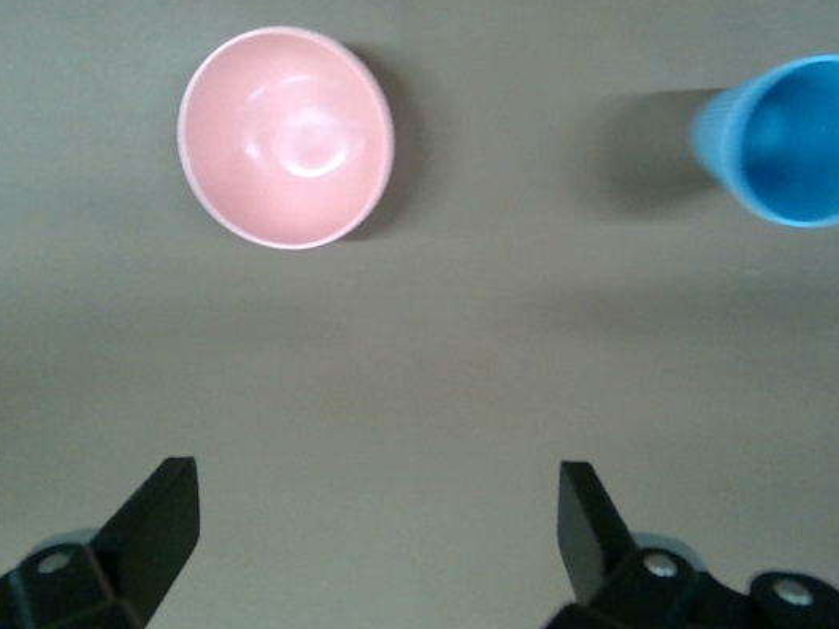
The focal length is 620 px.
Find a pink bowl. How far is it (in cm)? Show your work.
Position in the image: (286, 130)
Opposite edges: (285, 27), (285, 247)
Apparent size = 247 − 27 = 220 px
Actual size ≈ 13.6 cm
Distance = focal length × actual size ÷ apparent size = 620 × 13.6 ÷ 220 = 38.3 cm
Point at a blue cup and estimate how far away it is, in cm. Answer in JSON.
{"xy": [811, 141], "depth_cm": 36.4}
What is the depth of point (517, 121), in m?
0.414
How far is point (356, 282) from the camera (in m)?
0.455
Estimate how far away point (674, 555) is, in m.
0.106
